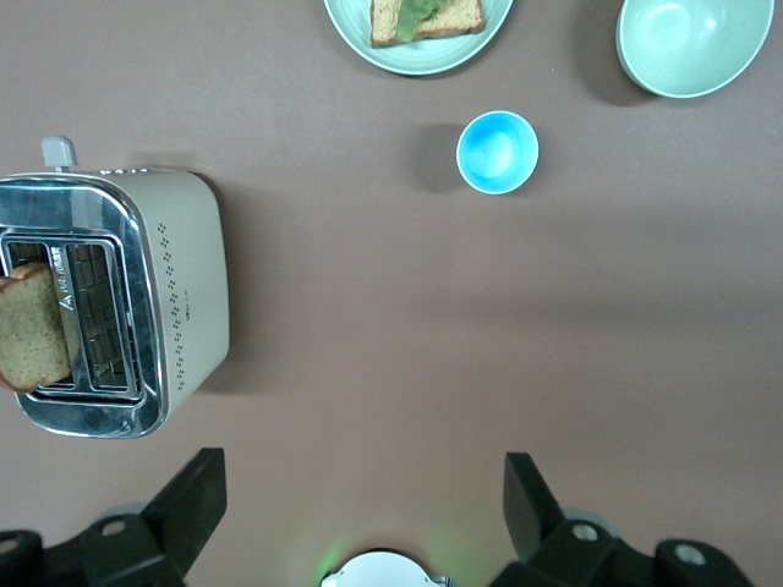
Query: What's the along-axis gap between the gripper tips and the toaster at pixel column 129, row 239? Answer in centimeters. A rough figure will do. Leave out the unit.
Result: 24
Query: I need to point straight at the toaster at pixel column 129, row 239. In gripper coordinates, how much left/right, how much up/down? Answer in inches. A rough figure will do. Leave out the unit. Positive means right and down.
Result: -8, -4
